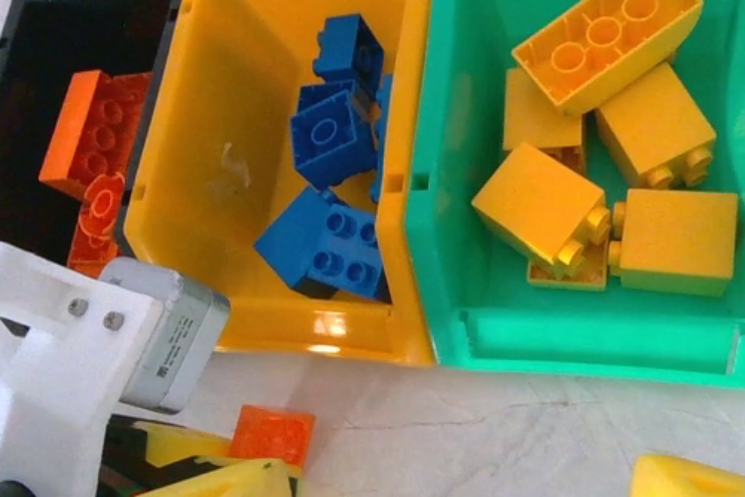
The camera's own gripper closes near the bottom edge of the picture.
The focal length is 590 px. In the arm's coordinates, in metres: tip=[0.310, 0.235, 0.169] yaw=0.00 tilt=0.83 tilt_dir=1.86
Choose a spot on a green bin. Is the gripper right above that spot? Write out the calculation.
Green bin: pixel (574, 332)
Where the gripper would land: (572, 471)
Gap right in the image ≈ 0.010 m
Gap up in the image ≈ 0.047 m
Image right, in the arm's axes = (cos(yaw), sin(yaw)) = (cos(0.00), sin(0.00)) = (1.000, 0.000)
Image up, in the arm's axes = (-sin(yaw), cos(yaw)) = (0.000, 1.000)
Move = gap right × image right + gap up × image up = 0.010 × (1.000, 0.000) + 0.047 × (0.000, 1.000) = (0.010, 0.047) m
Target = tip + move = (0.310, 0.235) + (0.010, 0.047) = (0.320, 0.282) m
Length of the move = √(0.010² + 0.047²) = 0.048 m
Lined up (within 0.02 m)? 0.048 ≥ 0.02, so no
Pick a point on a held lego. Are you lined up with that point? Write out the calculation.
Held lego: pixel (271, 436)
Where the gripper would land: (572, 471)
Gap right in the image ≈ -0.122 m
Gap up in the image ≈ 0.016 m
Image right, in the arm's axes = (cos(yaw), sin(yaw)) = (cos(0.00), sin(0.00)) = (1.000, 0.000)
Image up, in the arm's axes = (-sin(yaw), cos(yaw)) = (0.000, 1.000)
Move = gap right × image right + gap up × image up = -0.122 × (1.000, 0.000) + 0.016 × (0.000, 1.000) = (-0.122, 0.016) m
Target = tip + move = (0.310, 0.235) + (-0.122, 0.016) = (0.188, 0.251) m
Length of the move = √((-0.122)² + 0.016²) = 0.123 m
Lined up (within 0.02 m)? 0.123 ≥ 0.02, so no
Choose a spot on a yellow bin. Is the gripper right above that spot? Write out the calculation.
Yellow bin: pixel (232, 116)
Where the gripper would land: (572, 471)
Gap right in the image ≈ -0.140 m
Gap up in the image ≈ 0.160 m
Image right, in the arm's axes = (cos(yaw), sin(yaw)) = (cos(0.00), sin(0.00)) = (1.000, 0.000)
Image up, in the arm's axes = (-sin(yaw), cos(yaw)) = (0.000, 1.000)
Move = gap right × image right + gap up × image up = -0.140 × (1.000, 0.000) + 0.160 × (0.000, 1.000) = (-0.140, 0.160) m
Target = tip + move = (0.310, 0.235) + (-0.140, 0.160) = (0.170, 0.395) m
Length of the move = √((-0.140)² + 0.160²) = 0.213 m
Lined up (within 0.02 m)? 0.213 ≥ 0.02, so no
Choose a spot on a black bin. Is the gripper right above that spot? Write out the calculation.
Black bin: pixel (69, 42)
Where the gripper would land: (572, 471)
Gap right in the image ≈ -0.242 m
Gap up in the image ≈ 0.221 m
Image right, in the arm's axes = (cos(yaw), sin(yaw)) = (cos(0.00), sin(0.00)) = (1.000, 0.000)
Image up, in the arm's axes = (-sin(yaw), cos(yaw)) = (0.000, 1.000)
Move = gap right × image right + gap up × image up = -0.242 × (1.000, 0.000) + 0.221 × (0.000, 1.000) = (-0.242, 0.221) m
Target = tip + move = (0.310, 0.235) + (-0.242, 0.221) = (0.068, 0.456) m
Length of the move = √((-0.242)² + 0.221²) = 0.328 m
Lined up (within 0.02 m)? 0.328 ≥ 0.02, so no
